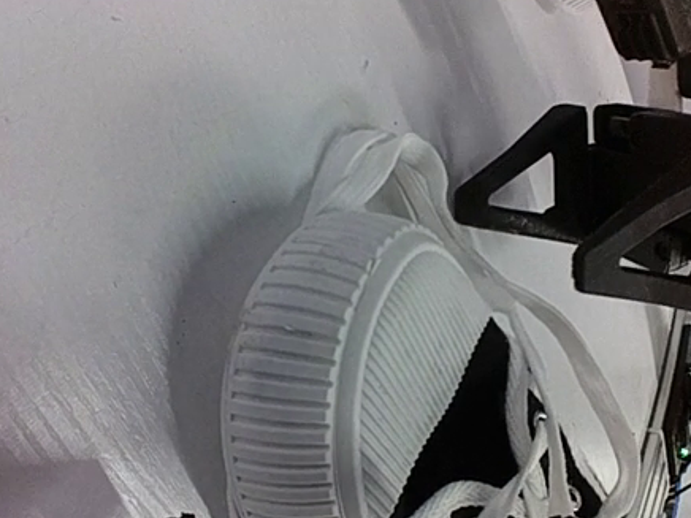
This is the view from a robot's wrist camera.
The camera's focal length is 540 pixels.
Q1. Based on this photo, what's the distance between the point at (x=520, y=377) and the toe cap @ (x=360, y=377) in centimetres? No need to be exact. Just the number.
A1. 6

Q2. Out of the toe cap @ (x=360, y=377) and the point at (x=202, y=219), which one is the farther away?
A2. point at (x=202, y=219)

Q3. Estimate how far the point at (x=560, y=162) lies from the point at (x=202, y=219) in the physical scene. (Unit: centimetres) No need to be exact. Just the number.
A3. 16

Q4. What is the depth separation between the point at (x=324, y=173) and the point at (x=560, y=162), the farther of the two in centimetres? No need to be exact. Just the number.
A4. 6

Q5. Depth estimate for the point at (x=206, y=479), please. (Unit: centimetres) No need to be exact. Just the number.
A5. 12

Q6. Need to know the nearer one: the point at (x=351, y=220) or the point at (x=612, y=57).
A6. point at (x=351, y=220)

Q7. How far from the camera would you say the point at (x=520, y=377) is in centimetres? No need to be exact. Just the number.
A7. 14

Q8. If you measured straight from the point at (x=324, y=173) to the point at (x=612, y=57) with a ruler, what would you get in centimetres? No need to be exact. Just the number.
A8. 48

